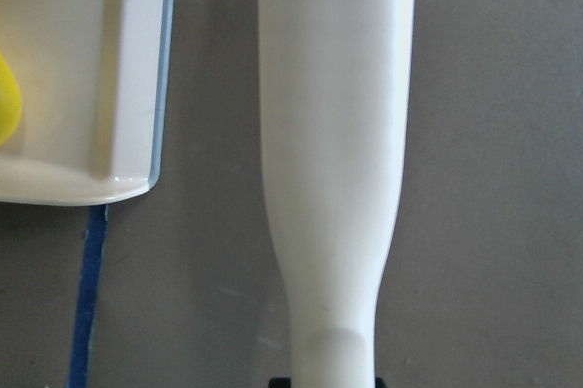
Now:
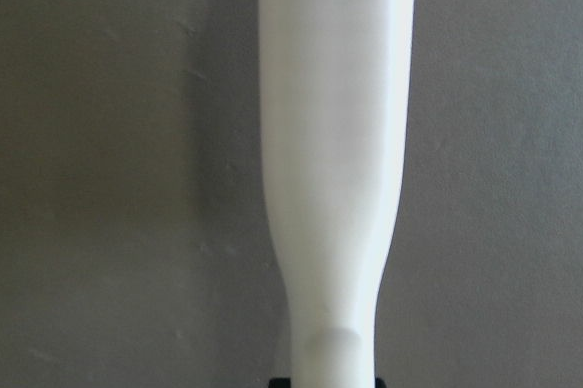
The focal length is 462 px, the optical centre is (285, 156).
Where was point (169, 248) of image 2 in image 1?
hidden
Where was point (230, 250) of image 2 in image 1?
hidden
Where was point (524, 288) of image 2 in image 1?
out of view
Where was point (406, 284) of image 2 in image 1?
[550, 218]
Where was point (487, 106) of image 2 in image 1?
out of view
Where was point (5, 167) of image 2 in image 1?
[199, 127]
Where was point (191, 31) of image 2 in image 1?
hidden
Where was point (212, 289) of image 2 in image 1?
hidden
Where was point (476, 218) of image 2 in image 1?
out of view
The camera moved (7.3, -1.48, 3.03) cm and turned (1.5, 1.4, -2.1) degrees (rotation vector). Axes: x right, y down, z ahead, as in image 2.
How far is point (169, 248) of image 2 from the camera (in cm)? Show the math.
In image 1: hidden, so can't triangulate
Estimated depth ≈ 20.3 cm
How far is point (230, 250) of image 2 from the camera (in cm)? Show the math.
In image 1: hidden, so can't triangulate
Estimated depth ≈ 20.3 cm
